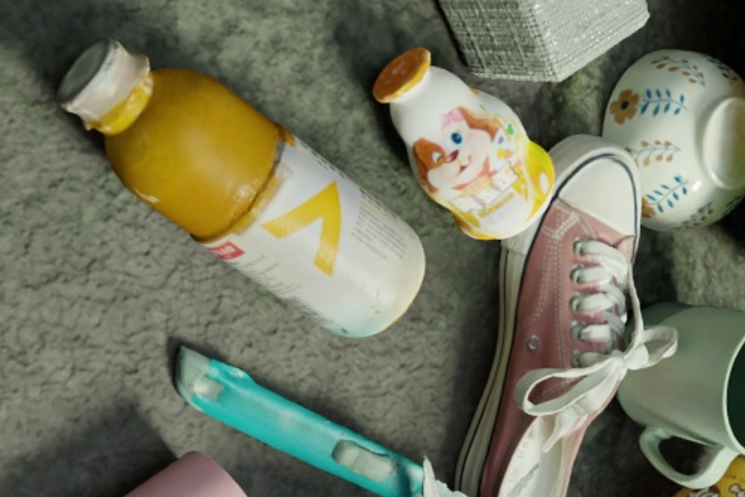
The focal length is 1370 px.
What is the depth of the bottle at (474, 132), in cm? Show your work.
Opposite edges: (384, 66), (537, 219)
Real size ≈ 11.4 cm
Size in pixels = sqrt((537 - 384)^2 + (219 - 66)^2) = 216 px
Distance from the camera = focal length * real size / size in pixels = 1370 * 11.4 / 216 = 72.3 cm
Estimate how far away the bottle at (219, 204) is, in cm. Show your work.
Opposite edges: (75, 58), (408, 308)
Real size ≈ 19.6 cm
Size in pixels = sqrt((408 - 75)^2 + (308 - 58)^2) = 416 px
Distance from the camera = focal length * real size / size in pixels = 1370 * 19.6 / 416 = 64.5 cm
